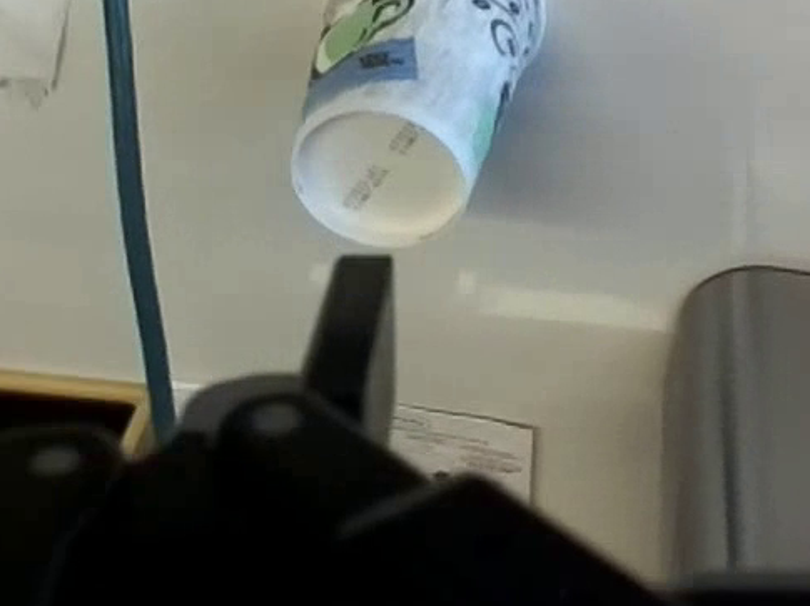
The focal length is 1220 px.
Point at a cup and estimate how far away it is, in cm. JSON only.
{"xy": [428, 30], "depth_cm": 42.2}
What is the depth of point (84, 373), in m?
0.669
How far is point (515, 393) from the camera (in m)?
0.634
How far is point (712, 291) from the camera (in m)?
0.562
